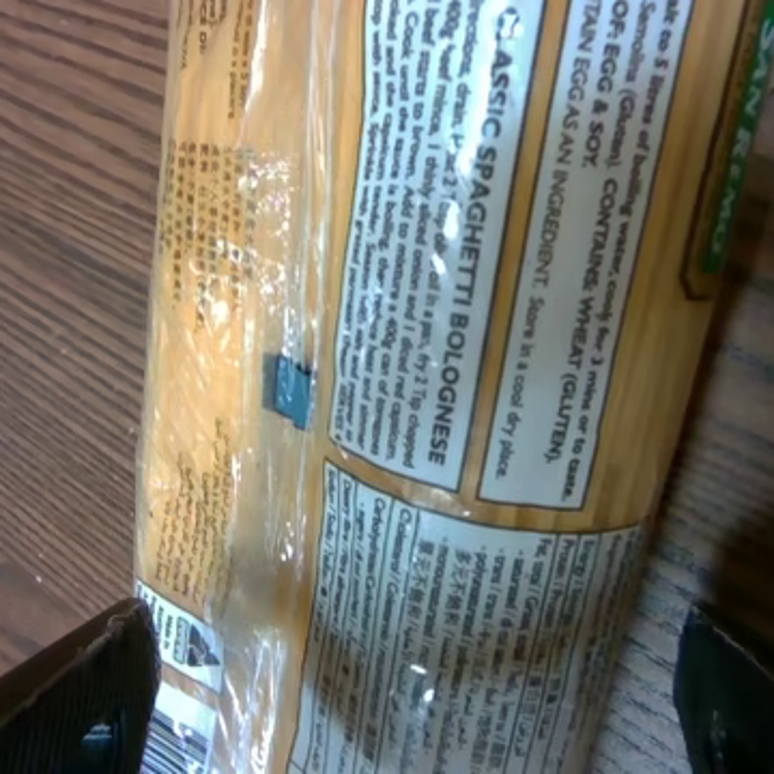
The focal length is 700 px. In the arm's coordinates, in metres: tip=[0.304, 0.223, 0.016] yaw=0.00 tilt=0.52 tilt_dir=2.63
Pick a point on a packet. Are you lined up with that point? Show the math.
Packet: at (454, 164)
Going straight down, the gripper lands at: (411, 640)
Gap right in the image ~ 0.011 m
Gap up in the image ~ 0.060 m
Image right, in the arm's axes = (cos(yaw), sin(yaw)) = (cos(0.00), sin(0.00)) = (1.000, 0.000)
Image up, in the arm's axes = (-sin(yaw), cos(yaw)) = (0.000, 1.000)
Move = gap right * image right + gap up * image up = 0.011 * (1.000, 0.000) + 0.060 * (0.000, 1.000) = (0.011, 0.060) m
Goal = tip + move = (0.304, 0.223) + (0.011, 0.060) = (0.315, 0.283) m
Length of the move = sqrt(0.011**2 + 0.060**2) = 0.061 m
Lined up (within 0.02 m)? 0.061 >= 0.02, so no
